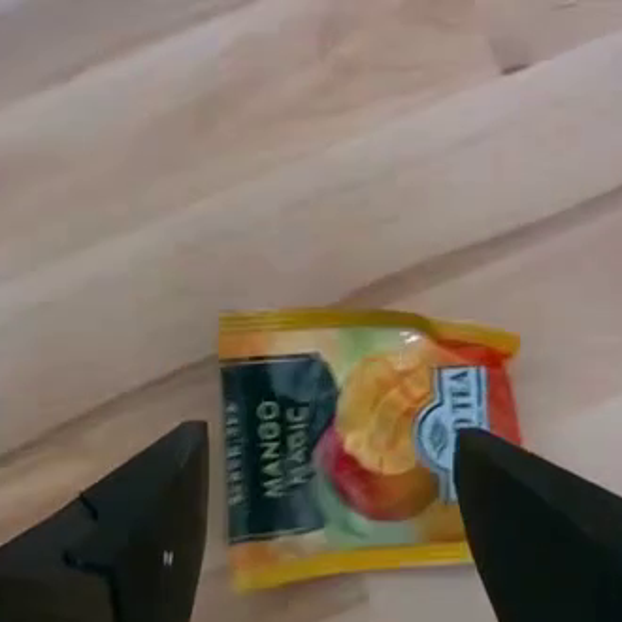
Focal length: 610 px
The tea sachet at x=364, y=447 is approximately 7 centimeters in width.
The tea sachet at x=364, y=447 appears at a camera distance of 15 centimeters.
